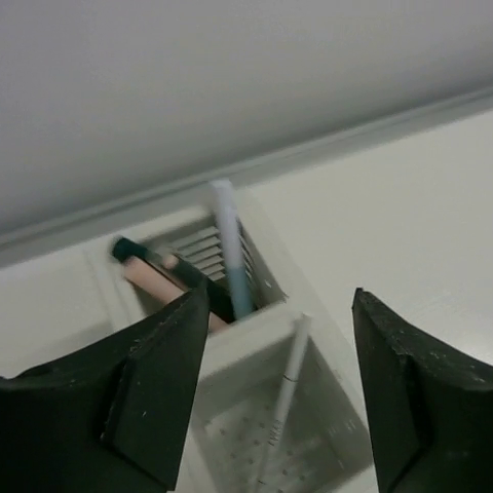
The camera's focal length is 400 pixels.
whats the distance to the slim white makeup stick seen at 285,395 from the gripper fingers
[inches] About 4.0 inches.
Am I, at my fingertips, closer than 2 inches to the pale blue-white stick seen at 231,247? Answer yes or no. no
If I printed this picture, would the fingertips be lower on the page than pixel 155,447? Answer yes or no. No.
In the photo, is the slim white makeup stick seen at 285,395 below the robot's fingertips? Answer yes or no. Yes.
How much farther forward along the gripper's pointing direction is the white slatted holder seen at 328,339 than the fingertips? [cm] 2.0 centimetres or so.
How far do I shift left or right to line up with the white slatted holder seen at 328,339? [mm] Roughly 23 millimetres to the right.
